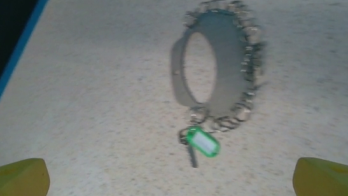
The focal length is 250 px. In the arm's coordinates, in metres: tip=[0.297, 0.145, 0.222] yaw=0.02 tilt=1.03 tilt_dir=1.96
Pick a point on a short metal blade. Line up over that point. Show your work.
Short metal blade: at (192, 158)
Where the gripper would land: (274, 190)
Error right in the image ~ -0.091 m
Error up in the image ~ 0.040 m
Image right, in the arm's axes = (cos(yaw), sin(yaw)) = (cos(0.02), sin(0.02)) = (1.000, 0.020)
Image up, in the arm's axes = (-sin(yaw), cos(yaw)) = (-0.020, 1.000)
Move = error right * image right + error up * image up = -0.091 * (1.000, 0.020) + 0.040 * (-0.020, 1.000) = (-0.092, 0.038) m
Target = tip + move = (0.297, 0.145) + (-0.092, 0.038) = (0.205, 0.183) m
Length of the move = sqrt((-0.092)**2 + 0.038**2) = 0.100 m
Lined up before moving (within 0.02 m)? 0.100 >= 0.02, so no
